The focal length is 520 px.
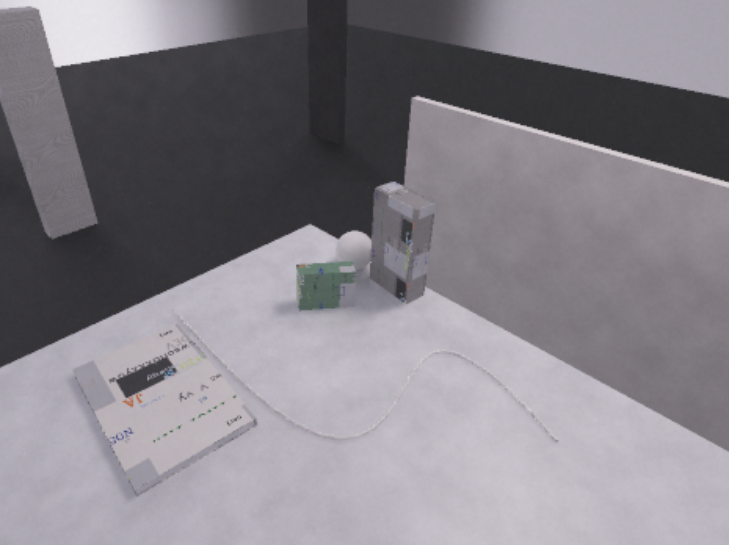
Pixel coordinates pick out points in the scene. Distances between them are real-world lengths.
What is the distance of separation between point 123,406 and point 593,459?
56.2 centimetres

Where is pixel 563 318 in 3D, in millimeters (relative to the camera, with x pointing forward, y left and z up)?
(1098, -408, -94)

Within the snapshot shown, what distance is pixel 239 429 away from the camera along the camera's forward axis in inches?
24.49

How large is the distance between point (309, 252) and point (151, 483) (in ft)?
1.606

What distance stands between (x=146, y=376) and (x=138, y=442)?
103 mm

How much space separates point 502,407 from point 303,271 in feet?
1.101

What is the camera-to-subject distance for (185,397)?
65.1 centimetres

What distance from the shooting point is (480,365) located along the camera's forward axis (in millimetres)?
733

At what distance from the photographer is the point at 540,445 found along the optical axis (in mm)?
637

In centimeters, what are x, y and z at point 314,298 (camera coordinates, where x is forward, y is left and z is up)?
(80.9, 7.8, -4.0)

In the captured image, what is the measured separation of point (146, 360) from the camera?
2.288 feet

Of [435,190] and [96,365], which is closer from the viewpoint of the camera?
[96,365]

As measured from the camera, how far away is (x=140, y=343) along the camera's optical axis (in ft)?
2.374

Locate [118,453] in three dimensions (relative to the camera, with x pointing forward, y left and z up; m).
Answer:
(0.581, 0.276, -0.203)

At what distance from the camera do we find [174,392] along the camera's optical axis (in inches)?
25.84

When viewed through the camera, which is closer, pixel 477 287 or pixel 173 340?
pixel 173 340

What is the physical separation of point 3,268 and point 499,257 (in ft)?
5.984

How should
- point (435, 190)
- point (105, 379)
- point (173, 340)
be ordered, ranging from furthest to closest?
point (435, 190), point (173, 340), point (105, 379)

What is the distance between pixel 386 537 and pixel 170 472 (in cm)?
24.4

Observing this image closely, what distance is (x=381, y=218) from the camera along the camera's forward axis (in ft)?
2.660

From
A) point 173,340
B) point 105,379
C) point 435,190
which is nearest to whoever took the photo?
point 105,379

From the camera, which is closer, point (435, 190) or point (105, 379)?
point (105, 379)

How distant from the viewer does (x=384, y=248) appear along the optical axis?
2.730ft
